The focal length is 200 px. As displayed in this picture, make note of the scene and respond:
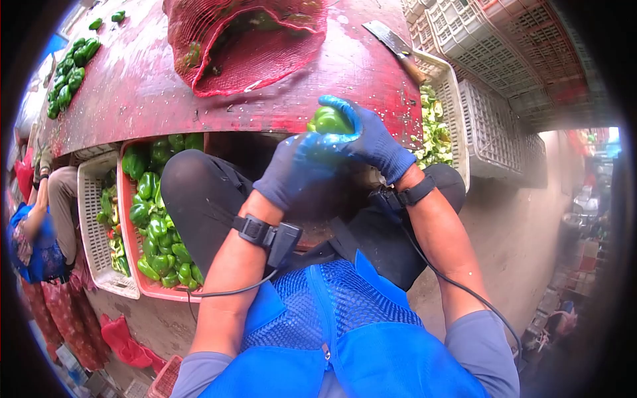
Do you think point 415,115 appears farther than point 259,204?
Yes

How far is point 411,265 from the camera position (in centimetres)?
37.6

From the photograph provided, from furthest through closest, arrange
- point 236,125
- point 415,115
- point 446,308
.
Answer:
point 415,115 > point 236,125 > point 446,308

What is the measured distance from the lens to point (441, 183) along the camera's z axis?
0.329 metres

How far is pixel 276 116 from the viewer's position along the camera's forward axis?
0.400 meters

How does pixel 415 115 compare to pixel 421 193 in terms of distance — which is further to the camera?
pixel 415 115

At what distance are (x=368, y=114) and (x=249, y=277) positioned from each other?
0.993 ft

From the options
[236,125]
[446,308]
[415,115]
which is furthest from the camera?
[415,115]

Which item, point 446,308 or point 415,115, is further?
point 415,115

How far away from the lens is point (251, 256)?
0.281 m

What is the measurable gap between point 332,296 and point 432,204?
198 mm

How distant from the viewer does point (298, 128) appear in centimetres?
40.6

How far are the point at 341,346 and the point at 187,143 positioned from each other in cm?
56.7

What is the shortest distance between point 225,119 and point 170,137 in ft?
0.709

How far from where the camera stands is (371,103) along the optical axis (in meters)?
0.420

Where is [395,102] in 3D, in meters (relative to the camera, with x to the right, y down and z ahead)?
(0.196, -0.245, 0.428)

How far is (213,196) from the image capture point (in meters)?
0.298

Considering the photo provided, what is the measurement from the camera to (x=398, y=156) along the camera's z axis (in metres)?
0.286

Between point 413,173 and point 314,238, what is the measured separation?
0.534m

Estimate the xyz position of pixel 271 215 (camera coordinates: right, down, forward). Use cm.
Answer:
(-6.5, 1.9, 30.3)

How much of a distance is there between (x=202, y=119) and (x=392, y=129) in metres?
0.434

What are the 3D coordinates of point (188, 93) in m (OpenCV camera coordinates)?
(-0.301, -0.262, 0.364)

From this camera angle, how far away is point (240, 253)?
27.4 cm
